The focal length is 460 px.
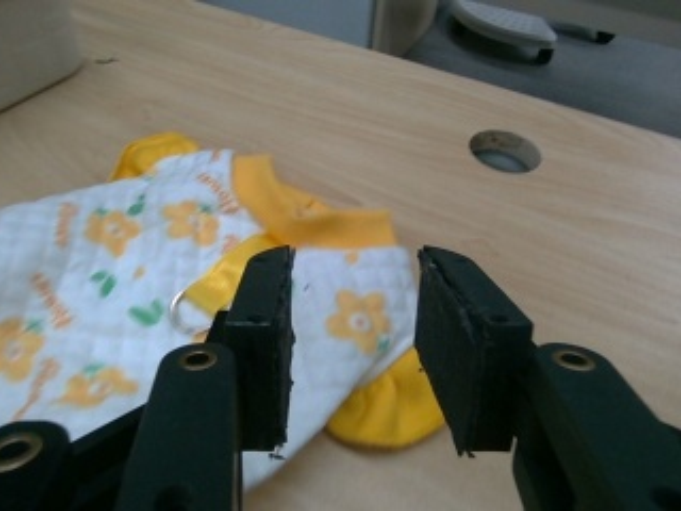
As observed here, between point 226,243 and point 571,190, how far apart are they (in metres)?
0.219

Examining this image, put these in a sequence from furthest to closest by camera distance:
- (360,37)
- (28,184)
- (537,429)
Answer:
(360,37), (28,184), (537,429)

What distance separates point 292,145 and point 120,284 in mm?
152

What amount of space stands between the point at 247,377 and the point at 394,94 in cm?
32.7

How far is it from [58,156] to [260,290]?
0.902 ft

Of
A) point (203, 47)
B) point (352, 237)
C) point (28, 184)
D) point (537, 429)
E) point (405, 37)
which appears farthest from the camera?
point (405, 37)

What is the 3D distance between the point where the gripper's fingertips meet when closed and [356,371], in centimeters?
8.0

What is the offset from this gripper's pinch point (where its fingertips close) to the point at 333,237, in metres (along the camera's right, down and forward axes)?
(-0.007, -0.017, 0.114)

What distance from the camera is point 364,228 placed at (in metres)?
0.231

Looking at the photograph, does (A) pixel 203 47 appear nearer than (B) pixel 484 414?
No

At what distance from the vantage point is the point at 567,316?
0.237 m

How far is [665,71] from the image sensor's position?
5.272 ft

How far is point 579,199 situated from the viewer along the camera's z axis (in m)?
0.296

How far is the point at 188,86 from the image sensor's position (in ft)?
1.161

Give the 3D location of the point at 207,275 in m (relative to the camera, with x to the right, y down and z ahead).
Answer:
(-0.062, 0.009, 0.211)

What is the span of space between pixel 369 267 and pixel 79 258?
0.137m

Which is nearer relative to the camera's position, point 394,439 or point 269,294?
point 269,294

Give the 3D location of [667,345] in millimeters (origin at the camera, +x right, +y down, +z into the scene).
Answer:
(157, 44, 229)

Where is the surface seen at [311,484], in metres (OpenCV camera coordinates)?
(-0.011, 0.088, 0.176)

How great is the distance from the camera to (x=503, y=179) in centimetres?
30.4

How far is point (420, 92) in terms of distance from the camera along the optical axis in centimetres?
36.9

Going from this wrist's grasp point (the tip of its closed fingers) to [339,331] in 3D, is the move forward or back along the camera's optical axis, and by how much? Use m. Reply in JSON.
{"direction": "forward", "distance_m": 0.078}

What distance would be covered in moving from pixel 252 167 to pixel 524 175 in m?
0.177

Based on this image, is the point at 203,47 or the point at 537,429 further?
the point at 203,47

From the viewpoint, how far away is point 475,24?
5.351 feet

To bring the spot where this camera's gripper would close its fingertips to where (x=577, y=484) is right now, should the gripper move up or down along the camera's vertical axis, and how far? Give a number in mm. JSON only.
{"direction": "down", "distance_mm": 18}

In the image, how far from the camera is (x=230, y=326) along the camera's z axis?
0.242ft
